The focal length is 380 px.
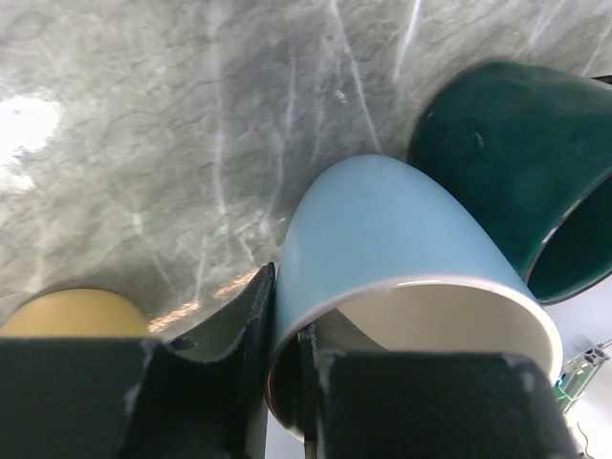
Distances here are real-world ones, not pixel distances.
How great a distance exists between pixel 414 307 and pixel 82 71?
5.78 inches

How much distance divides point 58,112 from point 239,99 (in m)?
0.062

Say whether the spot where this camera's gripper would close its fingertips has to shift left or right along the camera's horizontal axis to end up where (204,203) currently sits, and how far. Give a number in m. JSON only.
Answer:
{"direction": "left", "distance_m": 0.039}

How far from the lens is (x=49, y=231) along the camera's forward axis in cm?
14.8

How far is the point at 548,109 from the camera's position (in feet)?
0.454

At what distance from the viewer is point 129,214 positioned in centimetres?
15.7

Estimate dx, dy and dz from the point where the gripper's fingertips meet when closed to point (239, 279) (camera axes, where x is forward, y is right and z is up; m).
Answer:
(0.056, -0.030, -0.009)

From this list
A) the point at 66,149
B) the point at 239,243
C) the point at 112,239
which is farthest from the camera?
the point at 239,243

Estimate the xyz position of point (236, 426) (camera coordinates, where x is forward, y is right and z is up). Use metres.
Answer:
(0.067, -0.012, -0.035)

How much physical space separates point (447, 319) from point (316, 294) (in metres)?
0.075

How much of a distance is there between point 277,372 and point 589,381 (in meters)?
0.779

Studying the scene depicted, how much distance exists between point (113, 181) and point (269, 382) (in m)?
0.099

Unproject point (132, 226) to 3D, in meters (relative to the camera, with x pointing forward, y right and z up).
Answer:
(0.160, -0.074, 0.002)

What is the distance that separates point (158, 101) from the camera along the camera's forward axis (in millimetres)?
134

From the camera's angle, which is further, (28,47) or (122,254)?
(122,254)

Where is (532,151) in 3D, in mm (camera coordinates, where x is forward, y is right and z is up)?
(135, 83, 29)

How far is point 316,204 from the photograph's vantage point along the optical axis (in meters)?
0.133

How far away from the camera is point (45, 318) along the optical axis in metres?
0.150

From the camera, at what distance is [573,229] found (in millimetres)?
186

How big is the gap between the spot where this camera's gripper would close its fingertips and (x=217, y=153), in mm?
59

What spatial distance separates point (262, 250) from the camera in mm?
198

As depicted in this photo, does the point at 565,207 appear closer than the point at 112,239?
Yes

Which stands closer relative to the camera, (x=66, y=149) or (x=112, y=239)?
(x=66, y=149)

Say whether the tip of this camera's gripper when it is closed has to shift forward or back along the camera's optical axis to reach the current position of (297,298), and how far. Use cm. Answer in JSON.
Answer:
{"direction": "back", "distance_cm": 5.3}

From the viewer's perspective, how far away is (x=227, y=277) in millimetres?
201

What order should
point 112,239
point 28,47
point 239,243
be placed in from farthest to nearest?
point 239,243, point 112,239, point 28,47

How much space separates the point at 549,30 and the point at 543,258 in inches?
4.42
